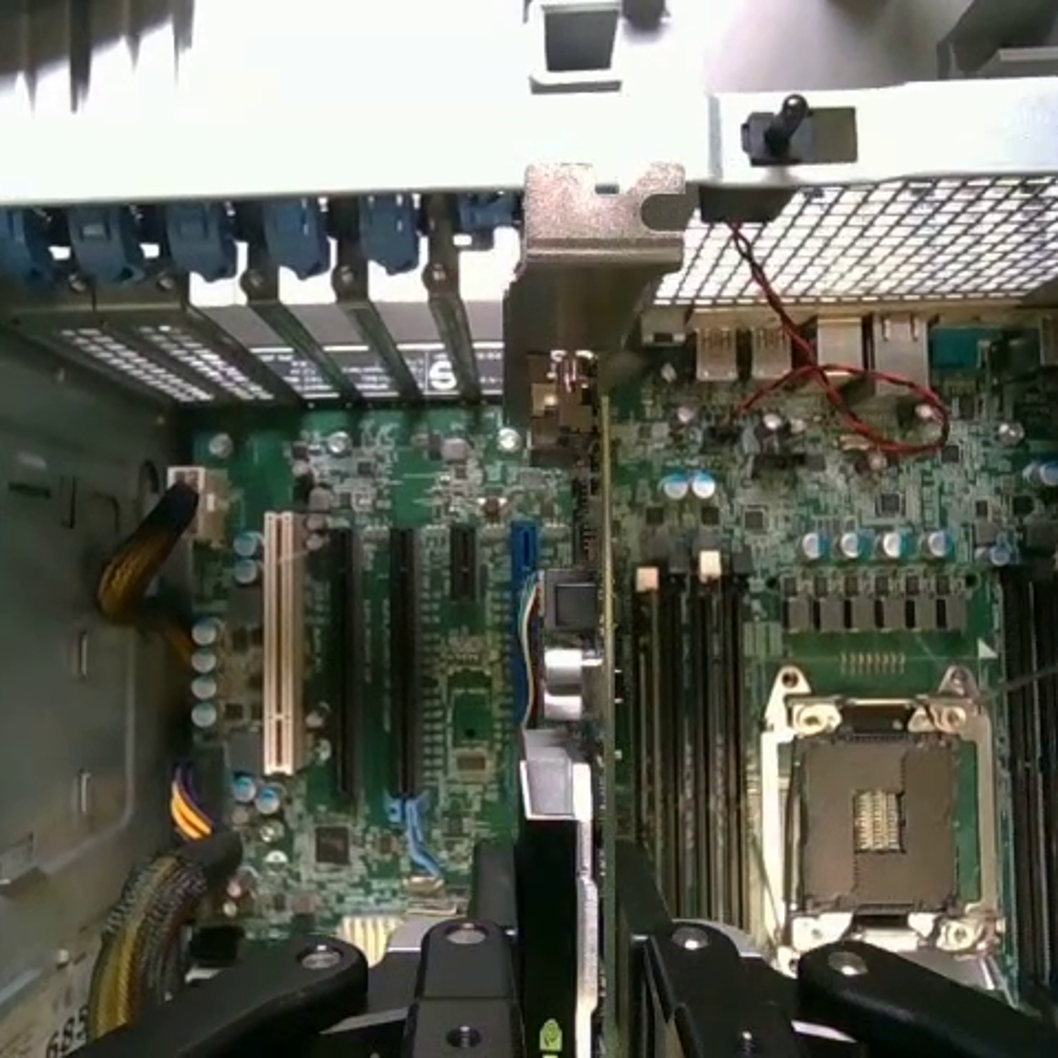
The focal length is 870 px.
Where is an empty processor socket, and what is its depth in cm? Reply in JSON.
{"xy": [882, 816], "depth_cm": 28.6}
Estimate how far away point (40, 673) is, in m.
0.22
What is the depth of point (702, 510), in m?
0.30
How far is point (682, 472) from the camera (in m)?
0.30
